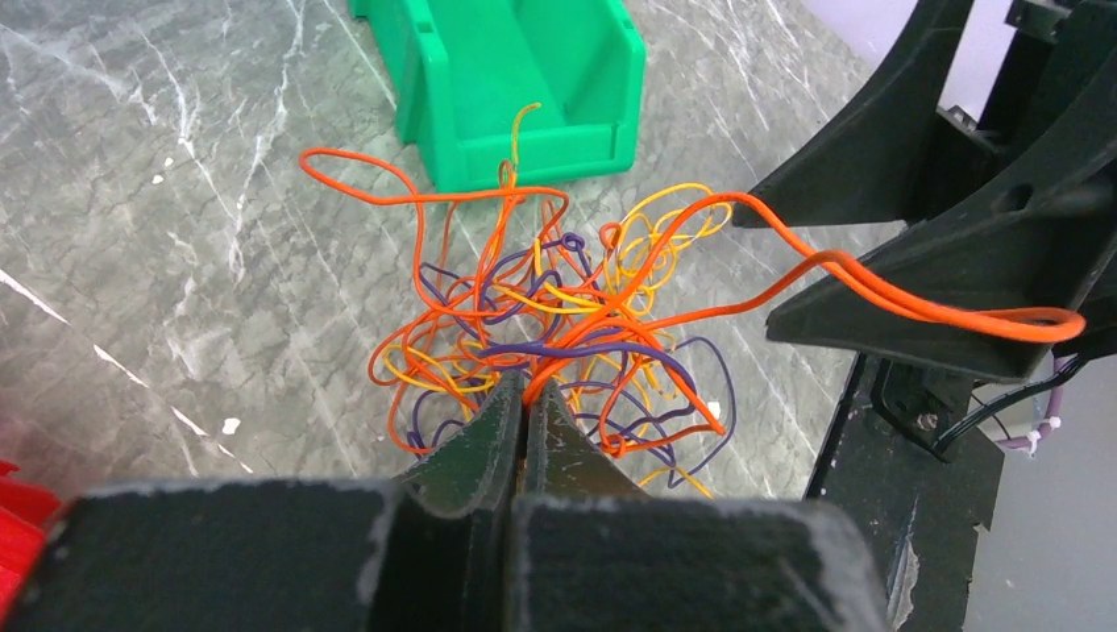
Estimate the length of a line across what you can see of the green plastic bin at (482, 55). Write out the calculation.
True size ≈ 12.7 cm
Opposite edges: (398, 96), (639, 96)
Apparent size = 639 - 398 = 241 px
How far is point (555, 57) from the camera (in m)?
0.355
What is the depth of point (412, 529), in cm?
3.9
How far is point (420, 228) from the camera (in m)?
0.296
